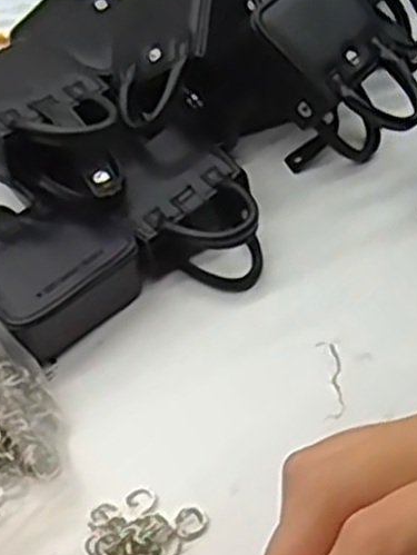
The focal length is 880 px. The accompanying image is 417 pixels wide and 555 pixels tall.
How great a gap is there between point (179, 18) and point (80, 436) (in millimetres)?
222

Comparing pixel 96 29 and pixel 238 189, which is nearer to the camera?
pixel 238 189

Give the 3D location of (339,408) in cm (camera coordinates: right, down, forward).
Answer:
(6.2, 6.2, 40.8)

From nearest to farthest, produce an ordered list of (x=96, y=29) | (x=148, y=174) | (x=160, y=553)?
(x=160, y=553) → (x=148, y=174) → (x=96, y=29)

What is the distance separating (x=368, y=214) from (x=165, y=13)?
0.496 feet

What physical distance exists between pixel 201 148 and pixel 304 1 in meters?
0.09

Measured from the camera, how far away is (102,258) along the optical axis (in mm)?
431

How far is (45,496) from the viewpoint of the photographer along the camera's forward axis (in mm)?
396

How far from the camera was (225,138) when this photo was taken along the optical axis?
0.49m

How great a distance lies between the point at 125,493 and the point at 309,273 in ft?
0.48

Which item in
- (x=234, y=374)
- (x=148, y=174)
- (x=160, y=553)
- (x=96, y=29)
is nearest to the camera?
(x=160, y=553)

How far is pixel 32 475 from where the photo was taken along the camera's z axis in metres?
0.40

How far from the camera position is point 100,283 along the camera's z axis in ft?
1.43

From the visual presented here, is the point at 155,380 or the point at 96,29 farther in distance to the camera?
the point at 96,29

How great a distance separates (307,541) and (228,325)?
0.25 meters

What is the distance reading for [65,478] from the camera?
1.310ft

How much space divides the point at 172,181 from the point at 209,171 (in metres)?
0.02

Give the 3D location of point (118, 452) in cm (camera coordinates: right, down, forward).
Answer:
(-4.1, 8.0, 40.5)

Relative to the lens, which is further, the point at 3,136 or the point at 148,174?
the point at 148,174

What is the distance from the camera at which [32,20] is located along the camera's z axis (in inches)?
21.81

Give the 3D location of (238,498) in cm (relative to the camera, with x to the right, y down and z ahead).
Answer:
(1.3, 9.8, 38.6)

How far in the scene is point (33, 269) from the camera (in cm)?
43.1

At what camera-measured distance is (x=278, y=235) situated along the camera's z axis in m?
0.47
